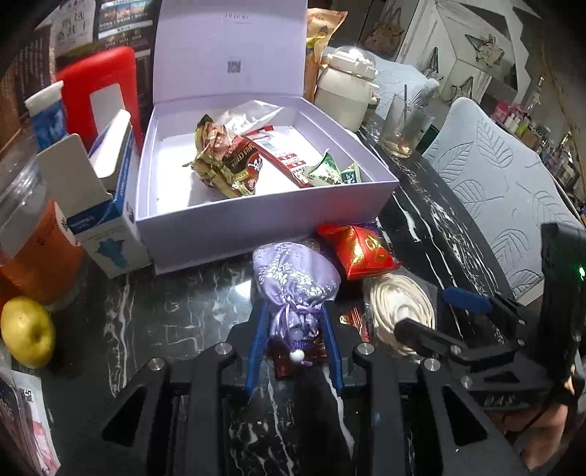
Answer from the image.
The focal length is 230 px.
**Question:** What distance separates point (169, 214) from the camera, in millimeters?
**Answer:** 115 mm

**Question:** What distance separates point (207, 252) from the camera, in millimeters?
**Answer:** 157 mm

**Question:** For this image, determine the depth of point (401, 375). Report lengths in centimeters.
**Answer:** 6.6 cm

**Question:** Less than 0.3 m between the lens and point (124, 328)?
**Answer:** Yes

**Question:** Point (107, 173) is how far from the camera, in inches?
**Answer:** 3.4 in

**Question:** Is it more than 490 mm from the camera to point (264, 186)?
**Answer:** No

